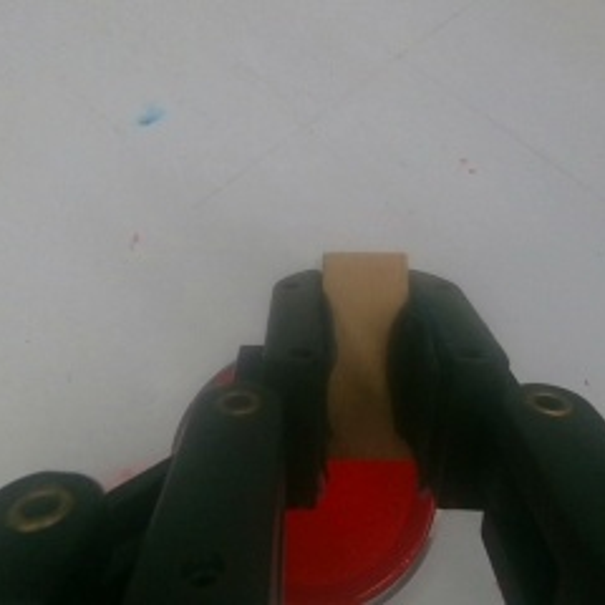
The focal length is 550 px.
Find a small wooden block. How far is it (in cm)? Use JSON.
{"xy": [364, 278], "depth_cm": 9.9}
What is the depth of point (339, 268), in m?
0.099
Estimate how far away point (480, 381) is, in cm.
7.7
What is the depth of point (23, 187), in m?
0.203
